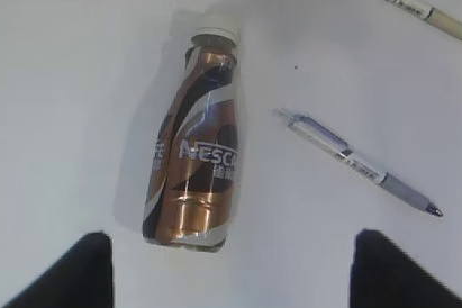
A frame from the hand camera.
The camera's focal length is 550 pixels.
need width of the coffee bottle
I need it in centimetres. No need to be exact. 5 cm
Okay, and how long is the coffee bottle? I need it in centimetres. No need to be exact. 14 cm
